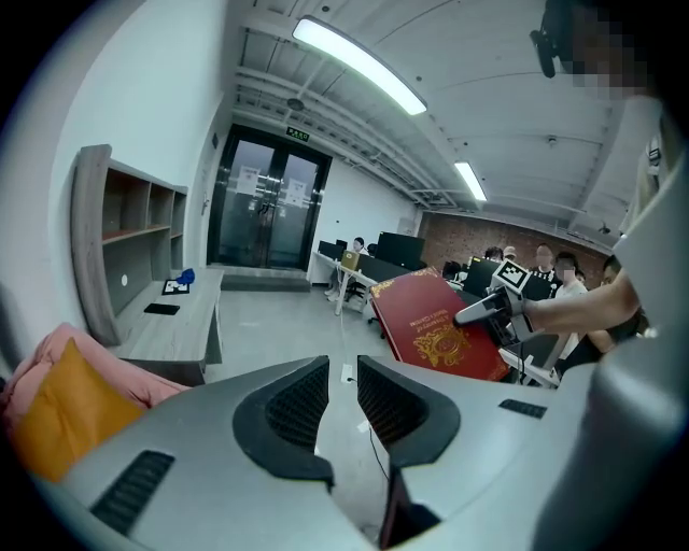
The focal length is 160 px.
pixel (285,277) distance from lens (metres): 3.07
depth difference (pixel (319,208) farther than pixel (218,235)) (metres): 0.70
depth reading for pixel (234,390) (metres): 0.06
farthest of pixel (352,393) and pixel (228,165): pixel (228,165)
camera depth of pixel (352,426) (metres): 0.90
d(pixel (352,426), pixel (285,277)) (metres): 2.69
